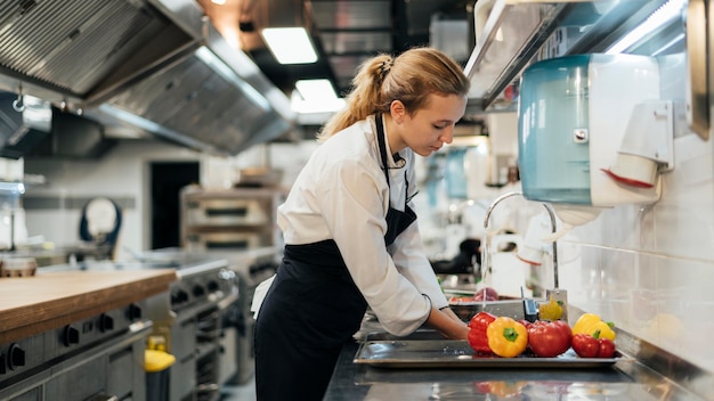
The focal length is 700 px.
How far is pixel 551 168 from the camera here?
1.72m

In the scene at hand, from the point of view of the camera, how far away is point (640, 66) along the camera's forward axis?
5.35ft

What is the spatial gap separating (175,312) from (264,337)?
2085 millimetres

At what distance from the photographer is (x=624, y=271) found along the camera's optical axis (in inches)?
74.7

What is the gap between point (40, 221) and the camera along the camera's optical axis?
31.4ft

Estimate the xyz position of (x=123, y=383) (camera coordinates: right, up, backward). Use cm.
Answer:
(-93, -73, -280)

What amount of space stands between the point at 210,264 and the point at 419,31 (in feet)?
8.84

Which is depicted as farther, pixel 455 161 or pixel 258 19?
pixel 455 161

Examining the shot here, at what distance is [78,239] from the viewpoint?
9719mm

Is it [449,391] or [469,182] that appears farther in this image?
[469,182]

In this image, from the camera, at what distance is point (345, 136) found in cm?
190

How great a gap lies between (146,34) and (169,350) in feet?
5.48

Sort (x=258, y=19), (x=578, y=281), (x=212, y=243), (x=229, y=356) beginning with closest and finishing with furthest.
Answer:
(x=578, y=281)
(x=258, y=19)
(x=229, y=356)
(x=212, y=243)

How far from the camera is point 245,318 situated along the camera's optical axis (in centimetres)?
586

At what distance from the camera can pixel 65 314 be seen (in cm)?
225

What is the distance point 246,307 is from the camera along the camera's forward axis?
5.93 meters

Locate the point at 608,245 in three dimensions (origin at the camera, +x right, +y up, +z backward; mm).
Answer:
(739, -132, -2059)

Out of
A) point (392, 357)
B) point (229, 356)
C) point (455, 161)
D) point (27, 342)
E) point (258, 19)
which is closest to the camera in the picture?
point (392, 357)

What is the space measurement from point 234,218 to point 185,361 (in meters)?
3.70

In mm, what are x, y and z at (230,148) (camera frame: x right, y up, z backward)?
(-1175, 484, -6535)

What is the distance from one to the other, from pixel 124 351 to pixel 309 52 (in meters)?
2.51

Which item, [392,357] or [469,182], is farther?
[469,182]

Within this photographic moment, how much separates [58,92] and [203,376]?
219cm
